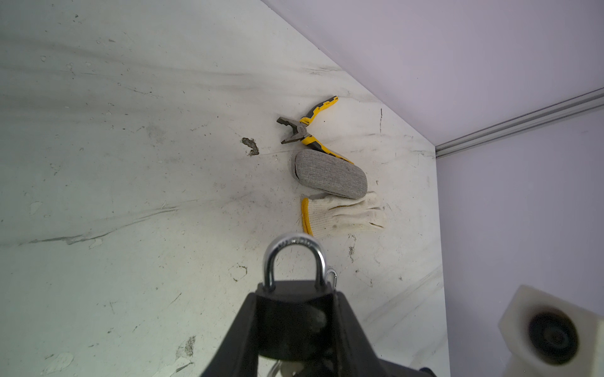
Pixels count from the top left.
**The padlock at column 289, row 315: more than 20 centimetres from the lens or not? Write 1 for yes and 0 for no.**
0

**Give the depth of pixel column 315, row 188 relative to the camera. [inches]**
14.2

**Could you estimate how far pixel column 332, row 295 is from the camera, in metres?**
0.088

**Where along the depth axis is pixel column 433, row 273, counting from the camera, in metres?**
0.538

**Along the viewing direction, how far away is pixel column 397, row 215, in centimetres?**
50.1

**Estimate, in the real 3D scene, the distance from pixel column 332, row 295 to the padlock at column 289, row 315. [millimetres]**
19

